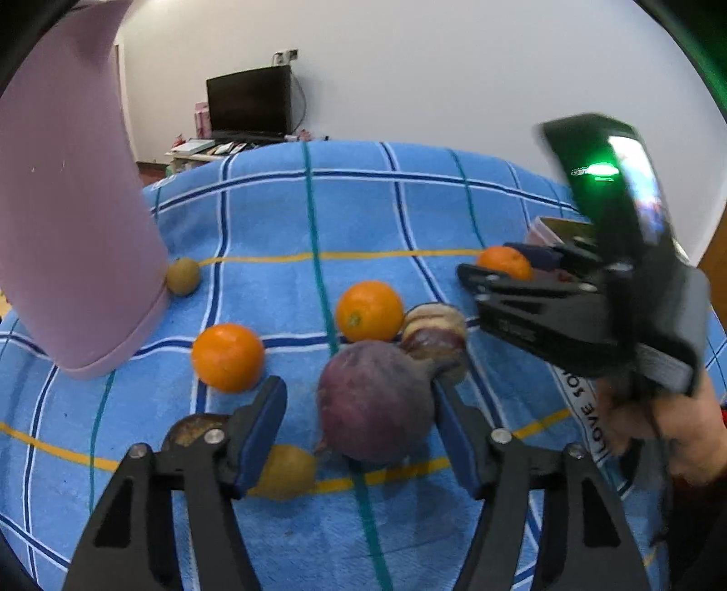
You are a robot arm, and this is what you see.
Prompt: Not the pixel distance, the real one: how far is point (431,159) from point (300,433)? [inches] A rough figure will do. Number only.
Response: 11

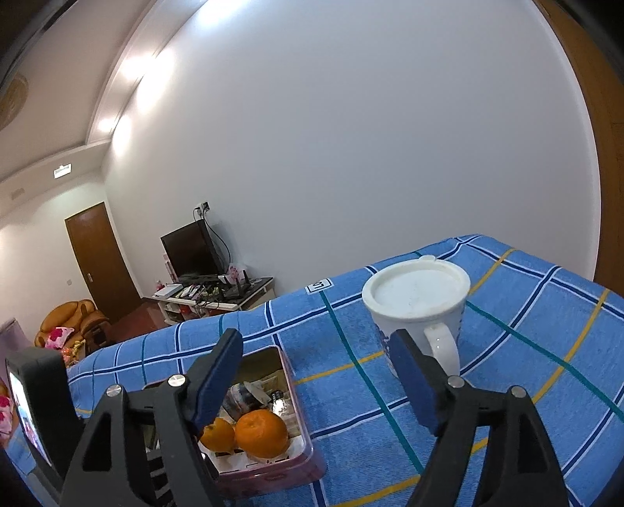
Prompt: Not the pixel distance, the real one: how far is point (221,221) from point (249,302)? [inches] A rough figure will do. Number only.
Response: 26

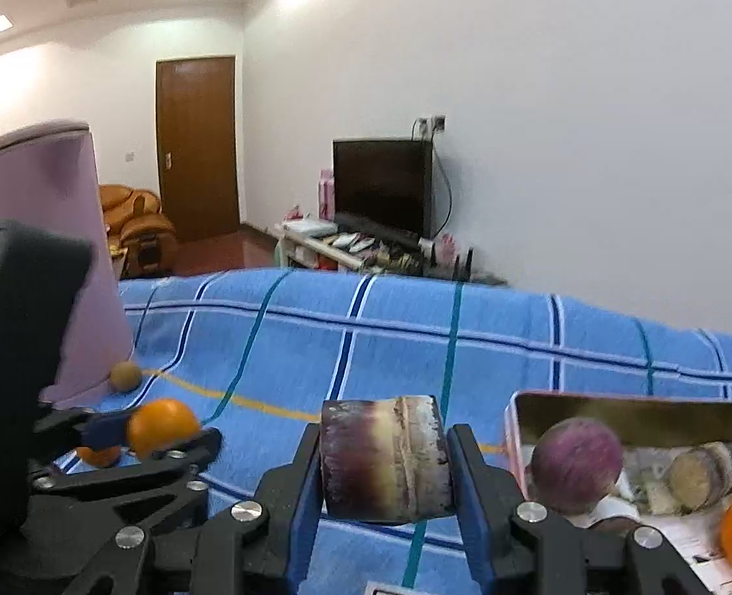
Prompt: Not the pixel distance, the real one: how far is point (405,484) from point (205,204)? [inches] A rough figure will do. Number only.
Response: 179

